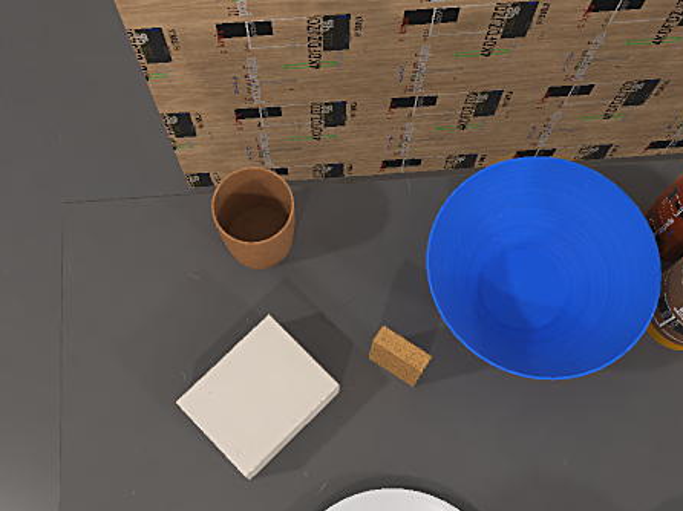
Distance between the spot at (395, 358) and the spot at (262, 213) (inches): 7
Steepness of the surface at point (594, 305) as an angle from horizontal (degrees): 50
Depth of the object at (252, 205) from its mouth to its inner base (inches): 3
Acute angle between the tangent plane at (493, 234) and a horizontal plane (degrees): 49
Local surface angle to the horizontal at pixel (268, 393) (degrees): 0
